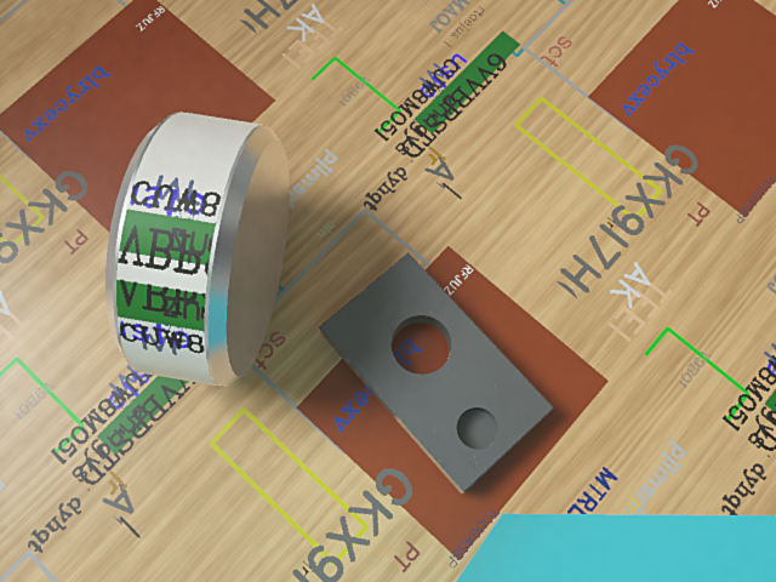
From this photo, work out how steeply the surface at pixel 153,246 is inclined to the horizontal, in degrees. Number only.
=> 18
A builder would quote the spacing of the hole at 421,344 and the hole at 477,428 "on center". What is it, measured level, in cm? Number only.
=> 4
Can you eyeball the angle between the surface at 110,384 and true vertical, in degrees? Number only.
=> 90
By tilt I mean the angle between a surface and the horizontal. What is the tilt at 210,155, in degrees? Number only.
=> 22
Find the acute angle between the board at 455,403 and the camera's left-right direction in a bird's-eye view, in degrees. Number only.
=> 49
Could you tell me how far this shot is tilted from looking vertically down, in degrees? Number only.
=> 16
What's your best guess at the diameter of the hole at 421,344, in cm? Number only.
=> 2
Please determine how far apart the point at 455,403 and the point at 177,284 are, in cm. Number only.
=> 11
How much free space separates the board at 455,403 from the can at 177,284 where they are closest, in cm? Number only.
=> 2
